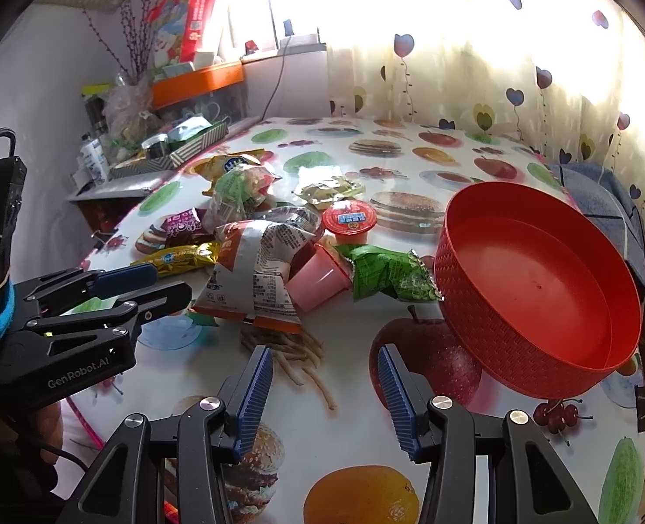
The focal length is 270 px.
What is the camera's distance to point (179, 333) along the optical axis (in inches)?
7.70

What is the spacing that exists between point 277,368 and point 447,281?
13.1cm

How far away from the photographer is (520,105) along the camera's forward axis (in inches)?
16.42

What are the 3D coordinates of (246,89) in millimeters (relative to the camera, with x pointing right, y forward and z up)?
(-242, 711, 557)

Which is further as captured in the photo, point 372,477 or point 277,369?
point 277,369

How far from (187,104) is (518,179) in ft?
2.772

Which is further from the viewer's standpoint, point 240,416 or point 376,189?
point 376,189

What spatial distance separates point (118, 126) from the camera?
0.561 metres

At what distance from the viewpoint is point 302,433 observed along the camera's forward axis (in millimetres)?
136

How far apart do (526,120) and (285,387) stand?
72.7 centimetres

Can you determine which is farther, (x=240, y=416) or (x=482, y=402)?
(x=482, y=402)

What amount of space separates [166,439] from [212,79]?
79.0 centimetres

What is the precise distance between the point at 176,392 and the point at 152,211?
31.7cm

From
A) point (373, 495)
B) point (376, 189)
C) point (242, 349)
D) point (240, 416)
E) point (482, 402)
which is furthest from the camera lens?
point (376, 189)

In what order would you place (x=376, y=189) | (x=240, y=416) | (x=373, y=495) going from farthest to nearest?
(x=376, y=189)
(x=373, y=495)
(x=240, y=416)

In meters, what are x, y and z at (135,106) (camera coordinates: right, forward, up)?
(-0.569, 0.570, 0.490)

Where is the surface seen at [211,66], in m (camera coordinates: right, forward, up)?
(-0.298, 0.539, 0.536)

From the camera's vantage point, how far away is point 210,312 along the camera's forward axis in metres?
0.182

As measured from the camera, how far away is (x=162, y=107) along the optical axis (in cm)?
64.5

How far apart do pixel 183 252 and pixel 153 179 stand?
390 millimetres

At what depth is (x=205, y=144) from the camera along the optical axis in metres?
0.569

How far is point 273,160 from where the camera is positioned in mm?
426

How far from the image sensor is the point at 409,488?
0.339 feet
